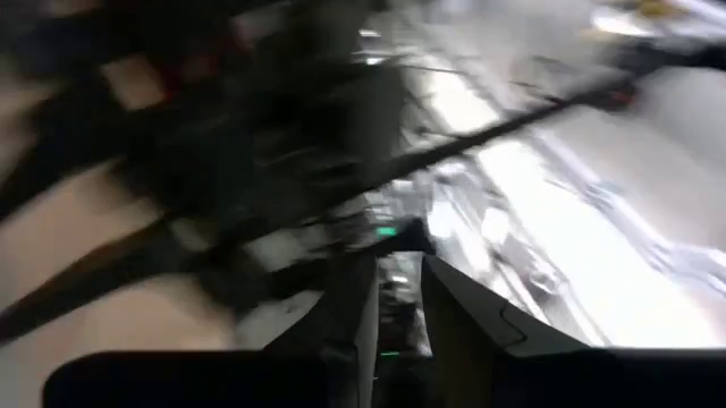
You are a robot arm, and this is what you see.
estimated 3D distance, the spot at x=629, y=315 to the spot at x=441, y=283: 3.25 m
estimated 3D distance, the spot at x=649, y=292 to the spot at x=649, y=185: 0.74 m
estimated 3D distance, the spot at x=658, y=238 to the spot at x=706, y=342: 0.65 m
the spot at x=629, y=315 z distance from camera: 2.62 m
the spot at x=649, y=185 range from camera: 2.33 m
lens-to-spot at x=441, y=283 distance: 0.08 m
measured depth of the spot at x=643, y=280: 2.48 m
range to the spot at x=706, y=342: 2.17 m
